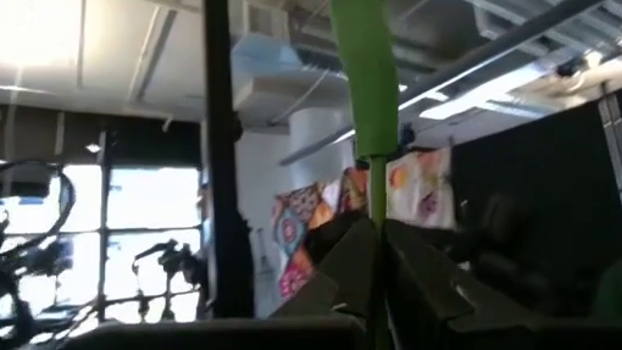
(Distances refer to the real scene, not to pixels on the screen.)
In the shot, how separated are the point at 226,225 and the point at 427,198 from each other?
196.7 cm

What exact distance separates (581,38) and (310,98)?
8.470ft

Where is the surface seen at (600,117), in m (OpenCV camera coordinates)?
(1.273, -0.252, 1.623)

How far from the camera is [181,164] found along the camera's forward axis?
185.04 inches

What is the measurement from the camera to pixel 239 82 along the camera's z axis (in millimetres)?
4078

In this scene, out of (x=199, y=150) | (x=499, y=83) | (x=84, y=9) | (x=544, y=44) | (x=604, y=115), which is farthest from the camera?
(x=199, y=150)

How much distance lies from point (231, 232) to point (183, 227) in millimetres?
4180

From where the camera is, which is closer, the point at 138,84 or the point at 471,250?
the point at 471,250

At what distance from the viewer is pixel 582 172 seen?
1.65 metres

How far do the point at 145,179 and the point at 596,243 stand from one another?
4.20 meters

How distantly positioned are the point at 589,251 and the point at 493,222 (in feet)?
4.55

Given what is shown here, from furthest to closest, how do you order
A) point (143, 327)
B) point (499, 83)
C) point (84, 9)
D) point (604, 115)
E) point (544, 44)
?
point (499, 83), point (544, 44), point (84, 9), point (604, 115), point (143, 327)

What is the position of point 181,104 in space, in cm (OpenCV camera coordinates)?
(-142.6, -78.3, 448.2)

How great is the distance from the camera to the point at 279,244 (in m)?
3.58

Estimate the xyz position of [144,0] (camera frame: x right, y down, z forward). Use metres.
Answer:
(-1.231, -1.297, 3.012)

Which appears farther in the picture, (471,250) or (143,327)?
(471,250)

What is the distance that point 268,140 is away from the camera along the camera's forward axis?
4.87 metres

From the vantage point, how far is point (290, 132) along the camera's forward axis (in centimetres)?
466.7

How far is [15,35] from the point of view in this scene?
3.26 metres

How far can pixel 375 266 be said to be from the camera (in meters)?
0.08

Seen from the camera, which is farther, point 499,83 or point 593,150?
point 499,83

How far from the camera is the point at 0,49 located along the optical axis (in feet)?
11.15

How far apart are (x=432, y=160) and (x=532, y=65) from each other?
85.19 inches
